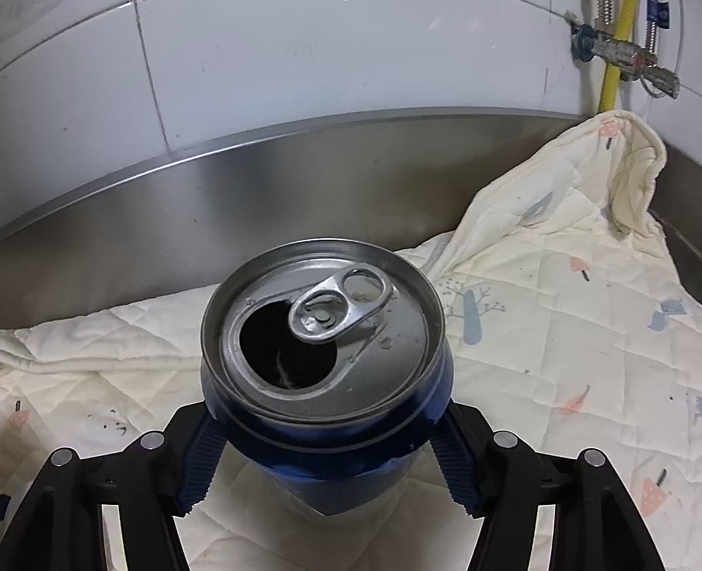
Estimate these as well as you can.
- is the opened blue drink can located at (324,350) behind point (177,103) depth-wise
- No
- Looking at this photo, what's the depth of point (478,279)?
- Point (478,279) lies at roughly 24.2 cm from the camera.
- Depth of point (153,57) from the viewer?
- Point (153,57) sits 12.7 cm from the camera.
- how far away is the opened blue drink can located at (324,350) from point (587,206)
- Between point (587,206) and the opened blue drink can located at (324,350), the distance is 32.2 cm.
